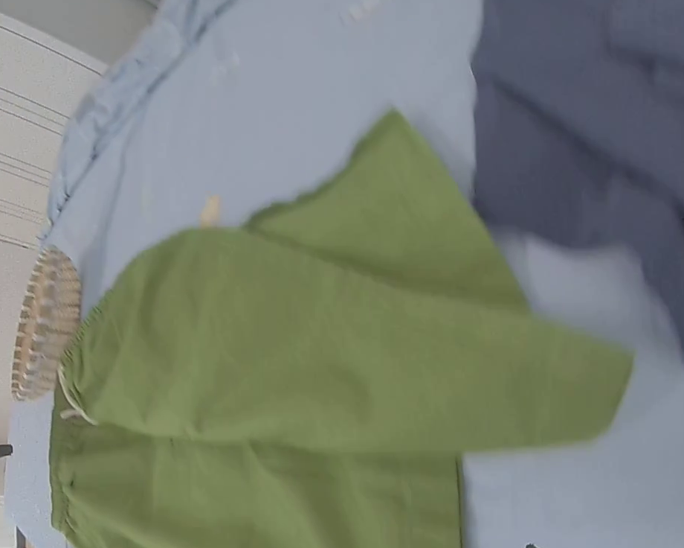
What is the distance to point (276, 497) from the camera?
0.19 meters

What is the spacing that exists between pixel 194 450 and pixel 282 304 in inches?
5.43

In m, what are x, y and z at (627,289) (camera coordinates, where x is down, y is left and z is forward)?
(0.000, -0.116, 0.137)

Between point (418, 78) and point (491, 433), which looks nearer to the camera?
point (491, 433)

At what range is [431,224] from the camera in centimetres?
18.4

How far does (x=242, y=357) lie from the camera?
0.22 metres

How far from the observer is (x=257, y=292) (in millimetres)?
234

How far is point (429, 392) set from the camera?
0.492 ft

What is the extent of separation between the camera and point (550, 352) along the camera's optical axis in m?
0.13

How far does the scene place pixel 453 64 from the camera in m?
0.24

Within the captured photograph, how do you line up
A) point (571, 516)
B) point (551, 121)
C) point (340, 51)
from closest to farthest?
point (571, 516) < point (551, 121) < point (340, 51)

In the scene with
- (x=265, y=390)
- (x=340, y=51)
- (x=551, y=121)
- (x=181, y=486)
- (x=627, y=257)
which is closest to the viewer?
(x=627, y=257)

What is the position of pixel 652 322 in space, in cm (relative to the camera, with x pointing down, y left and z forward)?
(1.2, -12.2, 12.7)

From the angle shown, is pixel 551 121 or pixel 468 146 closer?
pixel 551 121

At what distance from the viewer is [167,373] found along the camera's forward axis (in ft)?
0.85

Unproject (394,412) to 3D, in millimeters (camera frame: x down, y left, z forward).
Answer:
(58, -23, 156)

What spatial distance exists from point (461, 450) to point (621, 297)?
0.09 meters

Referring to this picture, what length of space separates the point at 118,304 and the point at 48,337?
0.911 ft

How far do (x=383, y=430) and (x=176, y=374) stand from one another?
0.547 feet

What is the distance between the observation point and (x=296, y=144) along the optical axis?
314 mm

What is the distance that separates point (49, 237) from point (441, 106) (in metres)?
1.35

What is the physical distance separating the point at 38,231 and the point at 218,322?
2.48 metres
